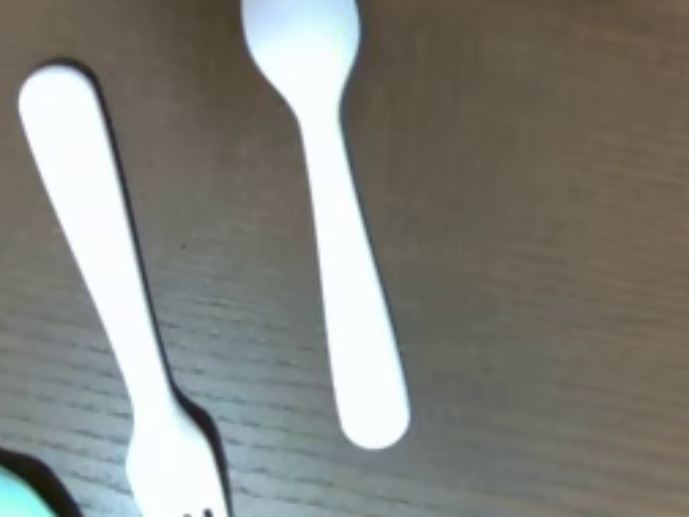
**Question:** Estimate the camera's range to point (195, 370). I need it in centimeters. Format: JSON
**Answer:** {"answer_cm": 27.6}

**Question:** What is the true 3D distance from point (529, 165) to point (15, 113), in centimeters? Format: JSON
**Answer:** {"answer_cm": 15.5}

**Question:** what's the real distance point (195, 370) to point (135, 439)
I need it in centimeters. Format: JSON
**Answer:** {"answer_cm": 2.8}

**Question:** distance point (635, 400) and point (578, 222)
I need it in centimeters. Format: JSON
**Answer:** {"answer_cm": 6.2}

